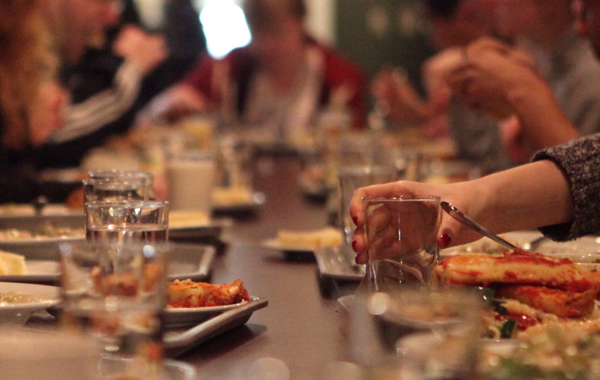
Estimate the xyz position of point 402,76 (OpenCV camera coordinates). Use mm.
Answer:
(558, -623, 6733)

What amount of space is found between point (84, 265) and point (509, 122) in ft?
7.08

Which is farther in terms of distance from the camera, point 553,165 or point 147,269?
point 553,165

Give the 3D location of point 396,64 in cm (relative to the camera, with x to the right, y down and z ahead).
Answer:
(68, -89, 871)

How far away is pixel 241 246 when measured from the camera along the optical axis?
88.8 inches

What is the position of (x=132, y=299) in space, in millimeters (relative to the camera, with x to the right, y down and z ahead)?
(-138, 91, 1000)

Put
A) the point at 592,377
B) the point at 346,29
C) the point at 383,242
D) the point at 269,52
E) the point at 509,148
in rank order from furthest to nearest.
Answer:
the point at 346,29 > the point at 269,52 > the point at 509,148 > the point at 383,242 > the point at 592,377

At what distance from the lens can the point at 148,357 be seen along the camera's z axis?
980 millimetres

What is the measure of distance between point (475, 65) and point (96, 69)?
2810 millimetres

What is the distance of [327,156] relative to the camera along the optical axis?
3686 mm

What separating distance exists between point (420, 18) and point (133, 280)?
25.3 ft

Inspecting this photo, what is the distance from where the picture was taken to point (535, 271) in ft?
4.64

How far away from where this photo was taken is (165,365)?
1099mm

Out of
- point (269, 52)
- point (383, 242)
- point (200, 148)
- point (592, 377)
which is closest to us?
point (592, 377)

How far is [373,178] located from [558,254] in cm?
36

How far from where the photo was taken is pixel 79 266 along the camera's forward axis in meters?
1.01

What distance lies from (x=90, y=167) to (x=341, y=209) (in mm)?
1646

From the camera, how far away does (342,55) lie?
28.2ft

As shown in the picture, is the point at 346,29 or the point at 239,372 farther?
the point at 346,29

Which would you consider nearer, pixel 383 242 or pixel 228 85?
pixel 383 242

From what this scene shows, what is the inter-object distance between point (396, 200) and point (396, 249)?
67 mm

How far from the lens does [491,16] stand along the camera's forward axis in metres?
5.02

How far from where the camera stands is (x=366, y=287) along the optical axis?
5.12 feet
